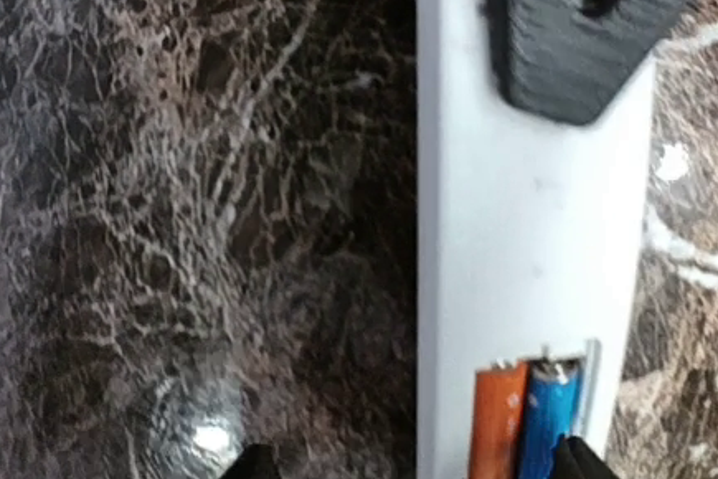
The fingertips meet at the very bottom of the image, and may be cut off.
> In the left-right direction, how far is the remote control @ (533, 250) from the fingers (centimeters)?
right by 1.7 cm
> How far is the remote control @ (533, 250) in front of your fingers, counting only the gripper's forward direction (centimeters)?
1.0 cm
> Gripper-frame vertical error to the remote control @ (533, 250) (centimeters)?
up by 4.1 cm
